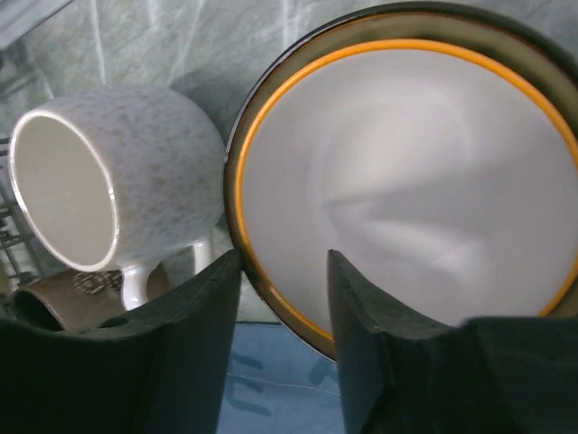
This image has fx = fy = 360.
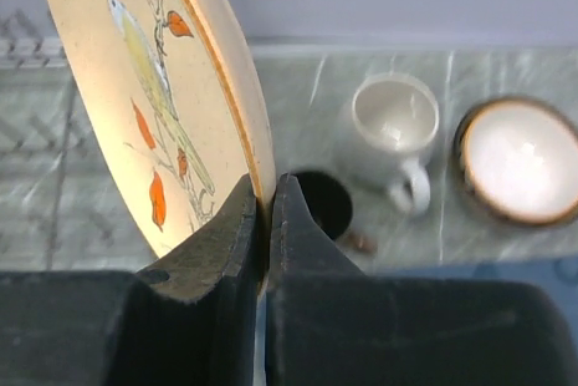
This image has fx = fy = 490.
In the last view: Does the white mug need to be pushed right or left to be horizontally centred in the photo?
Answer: Left.
